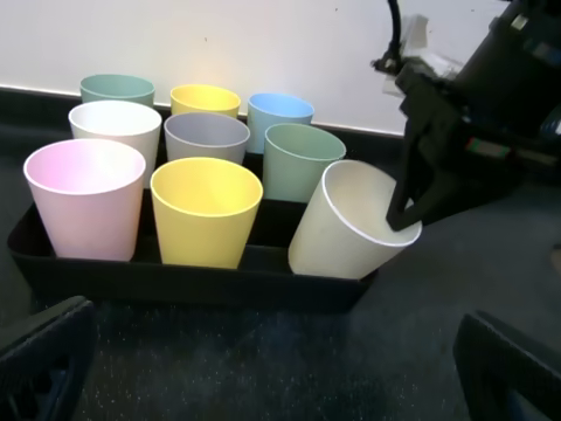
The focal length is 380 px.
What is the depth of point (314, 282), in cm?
27.2
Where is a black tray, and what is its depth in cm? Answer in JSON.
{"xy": [262, 285], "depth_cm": 27.4}
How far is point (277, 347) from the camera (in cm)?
26.1
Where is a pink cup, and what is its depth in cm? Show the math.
Pixel: (83, 171)
Opposite edges: (79, 258), (86, 139)
Apparent span = √((86 - 79)² + (258 - 139)²) = 119 px
True span ≈ 8.7 cm
Distance = focal length · true span / apparent span = 380 · 8.7 / 119 = 27.8 cm
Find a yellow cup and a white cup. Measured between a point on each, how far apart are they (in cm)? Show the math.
Yellow cup: pixel (208, 192), depth ≈ 28.7 cm
White cup: pixel (346, 243), depth ≈ 24.4 cm
Difference across the image ≈ 10.0 cm
Depth difference = 28.7 - 24.4 = 4.3 cm
Total distance = √(difference across the image² + depth difference²) = √(10.0² + 4.3²) = 10.9 cm
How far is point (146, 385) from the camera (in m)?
0.23
